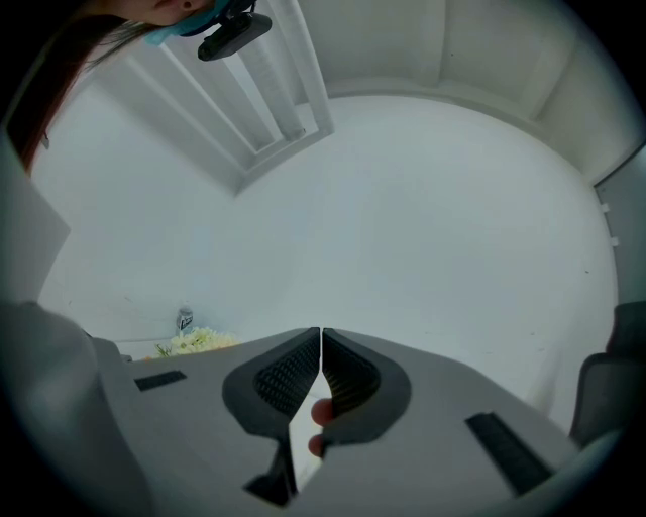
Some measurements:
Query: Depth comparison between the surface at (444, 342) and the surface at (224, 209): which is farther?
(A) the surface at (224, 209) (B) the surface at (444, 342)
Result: A
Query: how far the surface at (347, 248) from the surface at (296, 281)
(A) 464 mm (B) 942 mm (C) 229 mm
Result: C
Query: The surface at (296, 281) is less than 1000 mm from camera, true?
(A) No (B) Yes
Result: B
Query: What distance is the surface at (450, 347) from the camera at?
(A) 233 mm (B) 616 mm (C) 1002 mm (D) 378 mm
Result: D
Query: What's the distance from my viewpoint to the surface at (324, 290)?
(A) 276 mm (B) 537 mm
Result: B
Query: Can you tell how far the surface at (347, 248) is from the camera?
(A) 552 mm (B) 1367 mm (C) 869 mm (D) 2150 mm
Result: A
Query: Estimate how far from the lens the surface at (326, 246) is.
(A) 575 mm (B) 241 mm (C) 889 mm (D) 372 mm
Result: A
